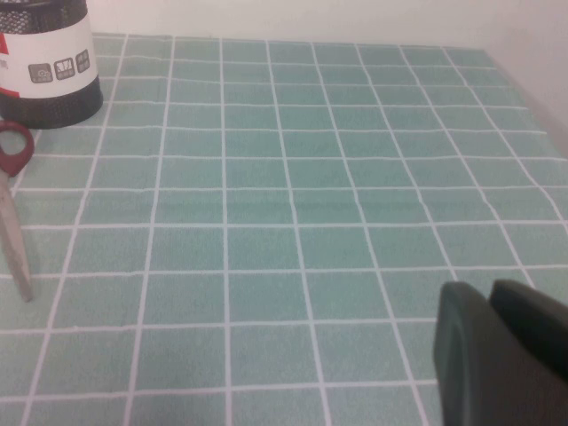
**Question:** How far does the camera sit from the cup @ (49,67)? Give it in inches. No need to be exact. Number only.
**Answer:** 15

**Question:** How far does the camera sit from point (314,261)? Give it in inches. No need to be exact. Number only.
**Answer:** 14

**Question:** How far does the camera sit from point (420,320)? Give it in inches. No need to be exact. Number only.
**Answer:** 13

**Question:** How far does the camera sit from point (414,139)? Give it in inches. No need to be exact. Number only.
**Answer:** 18

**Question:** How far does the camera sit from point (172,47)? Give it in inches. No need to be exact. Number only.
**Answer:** 21

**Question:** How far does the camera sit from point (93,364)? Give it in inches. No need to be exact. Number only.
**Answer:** 11

